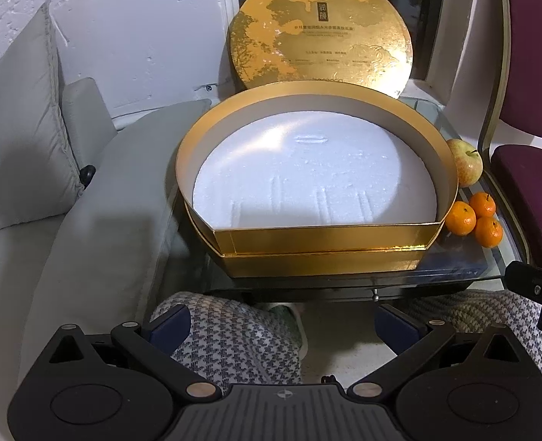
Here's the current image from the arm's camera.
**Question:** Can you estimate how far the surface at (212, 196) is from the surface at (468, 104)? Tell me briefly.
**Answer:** Just about 63.5cm.

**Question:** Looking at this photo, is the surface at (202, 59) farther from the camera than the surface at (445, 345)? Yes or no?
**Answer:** yes

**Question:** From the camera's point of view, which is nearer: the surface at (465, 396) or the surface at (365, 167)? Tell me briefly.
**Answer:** The surface at (465, 396) is the nearer one.

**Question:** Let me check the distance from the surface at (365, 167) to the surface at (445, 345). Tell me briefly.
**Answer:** About 35.8cm, straight-line.

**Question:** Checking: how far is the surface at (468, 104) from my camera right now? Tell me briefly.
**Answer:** I'd say 53.1cm.

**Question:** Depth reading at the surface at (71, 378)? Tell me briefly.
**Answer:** 5.2cm.

